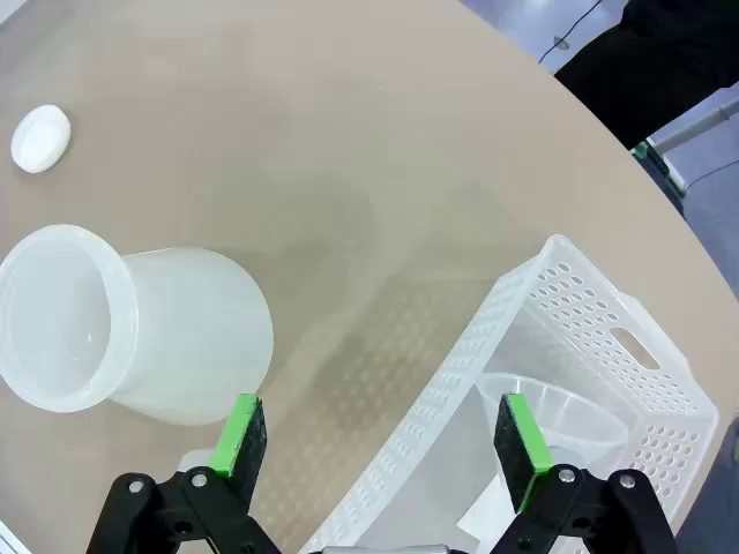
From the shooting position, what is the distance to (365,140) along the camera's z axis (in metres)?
0.28

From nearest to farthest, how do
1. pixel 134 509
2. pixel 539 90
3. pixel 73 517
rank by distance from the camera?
pixel 134 509 < pixel 73 517 < pixel 539 90

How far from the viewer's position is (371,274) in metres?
0.27

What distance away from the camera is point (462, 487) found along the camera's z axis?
0.26 metres

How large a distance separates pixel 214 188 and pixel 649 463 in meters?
0.38

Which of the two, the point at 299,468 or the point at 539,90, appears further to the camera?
the point at 539,90

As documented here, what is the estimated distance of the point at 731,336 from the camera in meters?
0.33

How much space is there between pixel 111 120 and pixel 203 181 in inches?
3.77

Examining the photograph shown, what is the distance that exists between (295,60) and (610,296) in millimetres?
270

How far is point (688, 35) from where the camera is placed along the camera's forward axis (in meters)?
0.46

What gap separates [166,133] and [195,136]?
0.02 m

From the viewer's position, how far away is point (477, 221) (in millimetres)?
285

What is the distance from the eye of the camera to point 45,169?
231 mm

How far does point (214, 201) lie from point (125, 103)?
0.11 meters

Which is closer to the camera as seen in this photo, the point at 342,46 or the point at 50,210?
the point at 50,210

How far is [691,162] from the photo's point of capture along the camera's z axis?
1390 millimetres

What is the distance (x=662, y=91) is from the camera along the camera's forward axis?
585 millimetres

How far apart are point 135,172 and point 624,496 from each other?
1.006 ft

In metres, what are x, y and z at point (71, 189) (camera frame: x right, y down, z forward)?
(-0.214, -0.066, 0.236)

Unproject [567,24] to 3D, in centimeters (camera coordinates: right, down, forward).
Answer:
(87.0, -114.7, 146.3)

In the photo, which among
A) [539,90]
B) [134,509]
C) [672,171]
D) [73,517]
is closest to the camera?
[134,509]

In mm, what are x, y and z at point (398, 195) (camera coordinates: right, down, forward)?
(18, -59, 277)
